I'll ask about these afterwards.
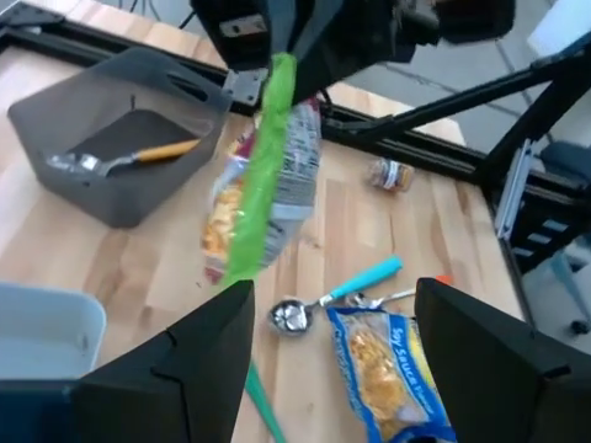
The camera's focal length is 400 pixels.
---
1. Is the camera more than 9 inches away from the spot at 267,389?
yes
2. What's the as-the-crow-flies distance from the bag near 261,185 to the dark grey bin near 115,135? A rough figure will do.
14 inches
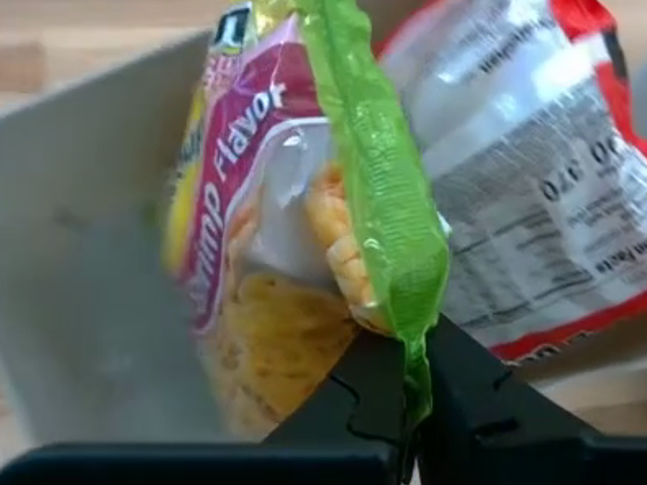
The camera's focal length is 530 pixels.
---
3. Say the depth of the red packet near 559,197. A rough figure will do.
5 inches
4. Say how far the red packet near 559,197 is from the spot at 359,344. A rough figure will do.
3 inches
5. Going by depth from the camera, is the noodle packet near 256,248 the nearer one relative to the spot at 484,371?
no
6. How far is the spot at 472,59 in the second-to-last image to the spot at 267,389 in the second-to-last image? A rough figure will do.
141 inches
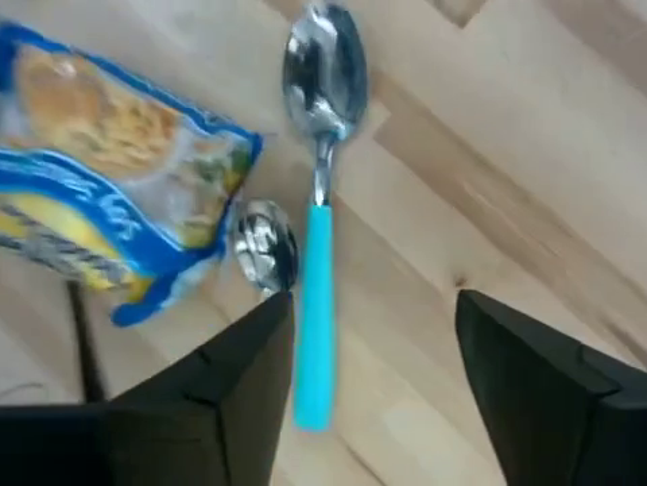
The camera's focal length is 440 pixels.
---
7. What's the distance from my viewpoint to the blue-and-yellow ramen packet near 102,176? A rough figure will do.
7 inches
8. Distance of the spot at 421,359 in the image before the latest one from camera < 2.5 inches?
no
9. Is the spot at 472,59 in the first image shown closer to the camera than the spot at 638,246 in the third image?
no
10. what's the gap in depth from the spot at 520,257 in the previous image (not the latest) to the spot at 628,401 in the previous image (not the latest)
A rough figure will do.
3 inches
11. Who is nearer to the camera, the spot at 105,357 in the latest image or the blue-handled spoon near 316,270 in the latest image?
the blue-handled spoon near 316,270 in the latest image
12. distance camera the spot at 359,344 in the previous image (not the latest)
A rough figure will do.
3 inches
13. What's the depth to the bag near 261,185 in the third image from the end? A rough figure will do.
8 inches
